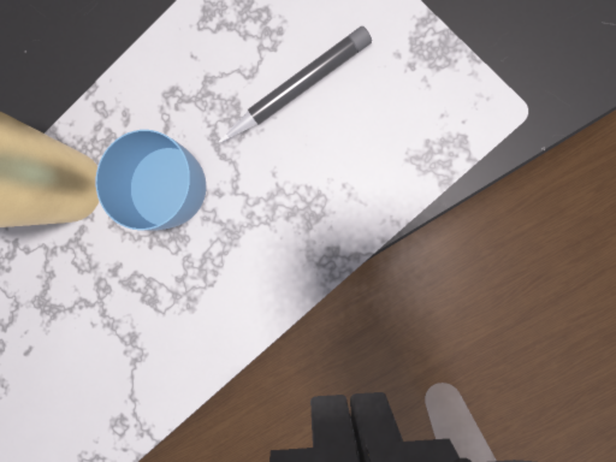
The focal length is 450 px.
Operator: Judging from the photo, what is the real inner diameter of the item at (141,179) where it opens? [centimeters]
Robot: 7 cm
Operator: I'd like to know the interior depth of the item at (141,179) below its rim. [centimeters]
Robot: 4 cm
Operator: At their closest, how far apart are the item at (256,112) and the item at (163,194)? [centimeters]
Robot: 2 cm
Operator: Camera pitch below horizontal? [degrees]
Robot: 80 degrees
